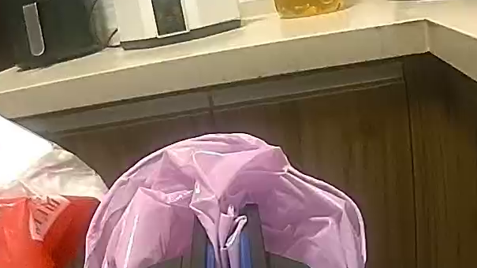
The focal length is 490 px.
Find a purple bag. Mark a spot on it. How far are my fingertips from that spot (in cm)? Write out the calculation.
Where the fingertips would meet: at (229, 239), depth ≈ 12.9 cm
Purple bag: at (229, 189), depth ≈ 12.5 cm
Ahead = object depth - fingertip depth = 12.5 - 12.9 = -0.4 cm
Right of the fingertips ≈ 0.0 cm
Down from the fingertips ≈ -1.5 cm
Total distance = √(ahead² + right² + down²) = √((-0.4)² + 0.0² + (-1.5)²) = 1.6 cm
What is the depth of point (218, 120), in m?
0.750
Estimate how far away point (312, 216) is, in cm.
13.0
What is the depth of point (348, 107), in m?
0.715
